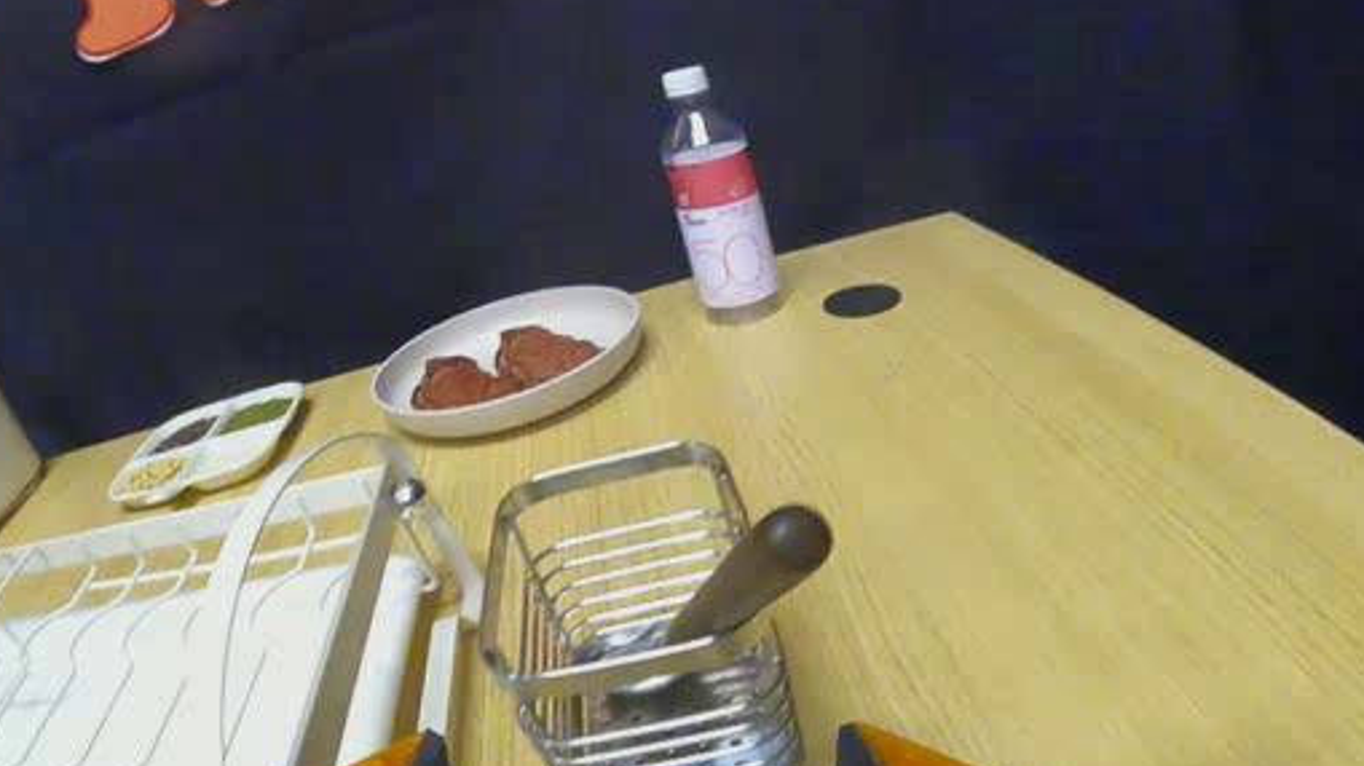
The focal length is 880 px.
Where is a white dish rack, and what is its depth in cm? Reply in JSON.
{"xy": [28, 719], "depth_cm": 34.7}
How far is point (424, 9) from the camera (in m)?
0.70
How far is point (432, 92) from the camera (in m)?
0.73
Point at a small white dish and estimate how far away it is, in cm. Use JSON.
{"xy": [574, 309], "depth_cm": 68.2}
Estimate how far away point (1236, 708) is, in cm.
20.9
